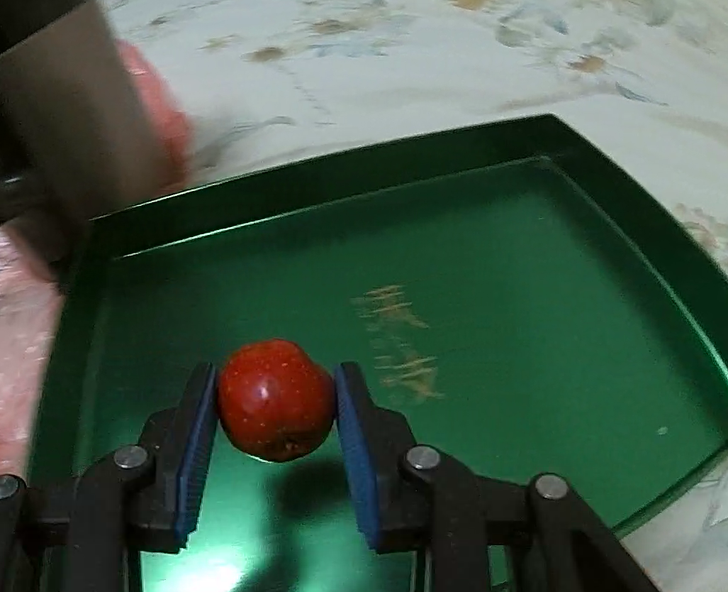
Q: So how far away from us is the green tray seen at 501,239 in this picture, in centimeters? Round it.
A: 22 cm
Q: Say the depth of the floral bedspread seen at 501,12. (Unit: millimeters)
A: 417 mm
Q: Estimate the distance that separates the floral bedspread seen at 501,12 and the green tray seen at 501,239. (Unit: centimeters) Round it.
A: 37 cm
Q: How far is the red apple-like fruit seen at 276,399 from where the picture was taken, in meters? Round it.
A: 0.10 m
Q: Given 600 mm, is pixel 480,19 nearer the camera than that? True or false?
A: true
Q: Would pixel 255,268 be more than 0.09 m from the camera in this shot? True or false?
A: true
